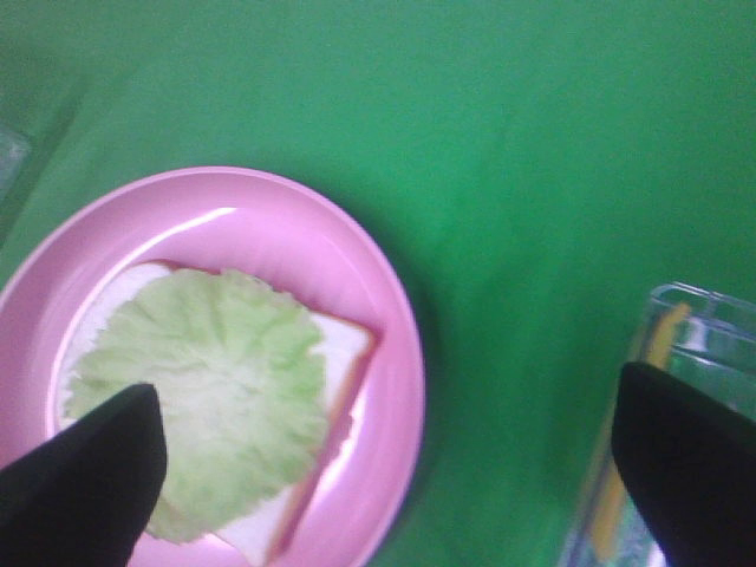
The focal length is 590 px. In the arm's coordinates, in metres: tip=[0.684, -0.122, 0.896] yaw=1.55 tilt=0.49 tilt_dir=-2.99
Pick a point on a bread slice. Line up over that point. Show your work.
Bread slice: pixel (255, 534)
Going straight down, the gripper lands at: (399, 370)
Error right in the picture ≈ -0.060 m
Error up in the picture ≈ -0.067 m
Picture right, in the arm's axes = (cos(yaw), sin(yaw)) = (cos(1.55), sin(1.55)) = (0.021, 1.000)
Picture up, in the arm's axes = (-sin(yaw), cos(yaw)) = (-1.000, 0.021)
Move = error right * picture right + error up * picture up = -0.060 * (0.021, 1.000) + (-0.067) * (-1.000, 0.021) = (0.066, -0.061) m
Target = tip + move = (0.684, -0.122) + (0.066, -0.061) = (0.750, -0.183) m
Distance to move = sqrt(0.066^2 + (-0.061)^2) = 0.090 m
Lined up to begin with (within 0.02 m)? 0.090 >= 0.02, so no
